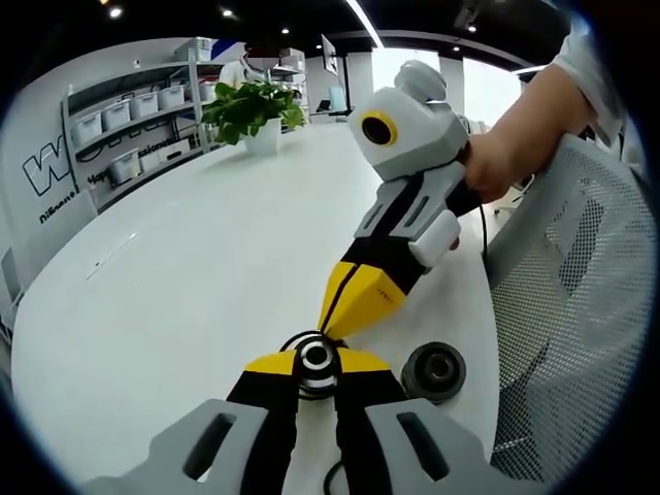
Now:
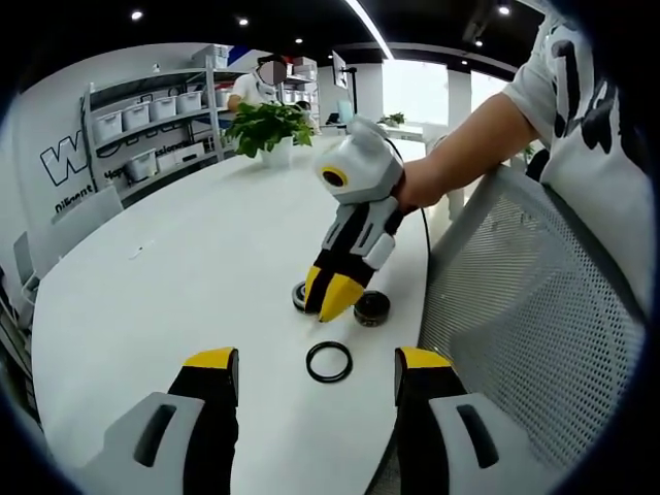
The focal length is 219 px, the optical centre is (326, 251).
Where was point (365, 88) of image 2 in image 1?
[355, 76]
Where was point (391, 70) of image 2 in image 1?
[381, 58]
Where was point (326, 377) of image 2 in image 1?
out of view
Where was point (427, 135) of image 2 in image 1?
hidden
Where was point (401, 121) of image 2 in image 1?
hidden
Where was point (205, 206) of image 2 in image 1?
[175, 204]
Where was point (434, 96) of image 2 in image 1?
hidden
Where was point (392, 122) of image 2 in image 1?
hidden
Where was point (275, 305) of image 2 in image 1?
hidden
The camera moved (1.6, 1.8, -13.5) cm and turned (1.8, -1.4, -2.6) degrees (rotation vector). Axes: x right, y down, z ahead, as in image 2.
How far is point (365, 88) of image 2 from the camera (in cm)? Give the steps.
In image 1: (355, 76)
Lens distortion: too large to triangulate
Depth ≈ 417.8 cm
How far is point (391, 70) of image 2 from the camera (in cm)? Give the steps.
In image 1: (381, 58)
Lens distortion: too large to triangulate
Depth ≈ 372.5 cm
